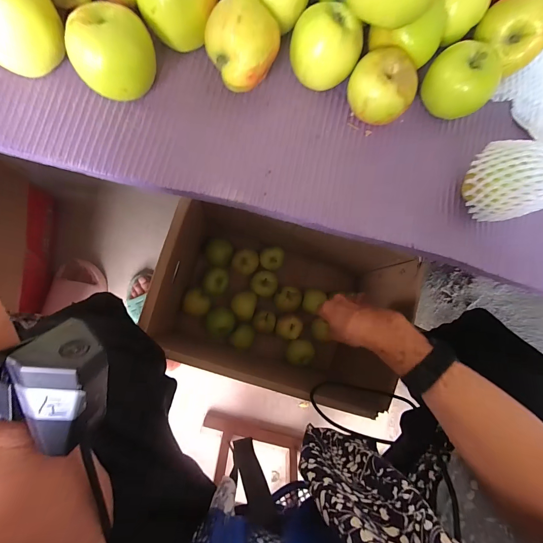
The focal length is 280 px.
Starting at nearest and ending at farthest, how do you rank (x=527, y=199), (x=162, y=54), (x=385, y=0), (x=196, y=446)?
(x=385, y=0) → (x=527, y=199) → (x=162, y=54) → (x=196, y=446)

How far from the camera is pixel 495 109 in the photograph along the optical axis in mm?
322

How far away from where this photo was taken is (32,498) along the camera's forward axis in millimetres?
146

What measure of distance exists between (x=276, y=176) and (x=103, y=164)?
160 mm

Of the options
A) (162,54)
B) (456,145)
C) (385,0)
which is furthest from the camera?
(456,145)

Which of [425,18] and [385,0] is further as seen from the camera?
[425,18]

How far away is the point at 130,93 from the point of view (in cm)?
24.8

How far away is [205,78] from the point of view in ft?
0.926

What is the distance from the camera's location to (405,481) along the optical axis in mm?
233

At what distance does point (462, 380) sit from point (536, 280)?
15.1cm

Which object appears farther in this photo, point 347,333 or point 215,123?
point 347,333

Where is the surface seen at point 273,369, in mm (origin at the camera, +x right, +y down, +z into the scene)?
(3, 229, 652)

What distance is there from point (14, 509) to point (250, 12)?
14.31 inches

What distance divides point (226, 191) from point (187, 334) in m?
0.433

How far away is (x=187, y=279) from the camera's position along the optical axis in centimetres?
63.7

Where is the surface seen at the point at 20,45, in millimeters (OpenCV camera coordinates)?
(-199, -178, 223)

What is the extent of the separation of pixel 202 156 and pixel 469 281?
0.581 m

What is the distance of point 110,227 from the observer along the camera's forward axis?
0.682m

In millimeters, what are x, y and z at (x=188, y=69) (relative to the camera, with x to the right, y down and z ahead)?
(-82, -197, 281)

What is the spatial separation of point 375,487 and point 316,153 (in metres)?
0.314

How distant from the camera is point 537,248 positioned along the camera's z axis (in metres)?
0.315

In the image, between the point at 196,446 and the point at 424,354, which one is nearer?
the point at 424,354

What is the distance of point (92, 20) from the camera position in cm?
22.0
